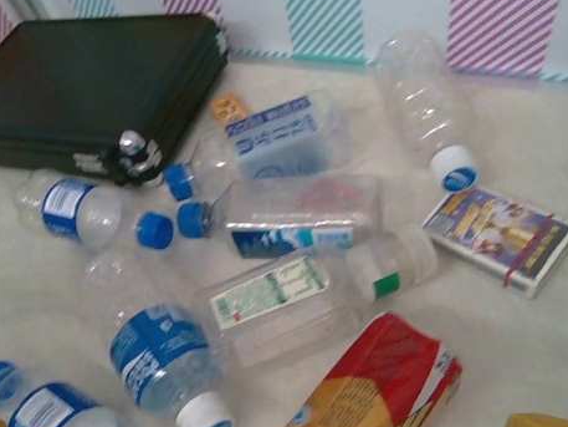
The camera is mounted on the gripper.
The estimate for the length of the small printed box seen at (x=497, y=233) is 8.6 cm.
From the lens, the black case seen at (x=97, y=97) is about 48.0 cm away.
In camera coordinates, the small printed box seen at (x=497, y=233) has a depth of 34.1 cm.
